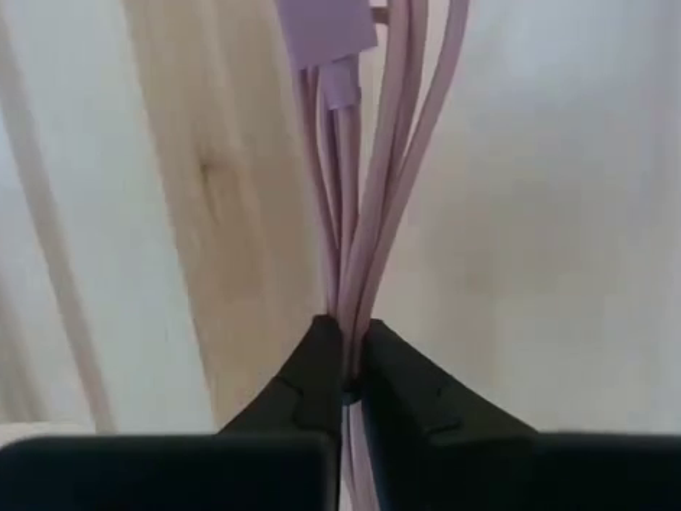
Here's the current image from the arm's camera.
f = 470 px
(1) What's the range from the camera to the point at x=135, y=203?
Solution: ~14.1 centimeters
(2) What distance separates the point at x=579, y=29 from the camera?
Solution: ~11.5 centimeters
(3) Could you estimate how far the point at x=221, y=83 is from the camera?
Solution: ~12.7 centimeters
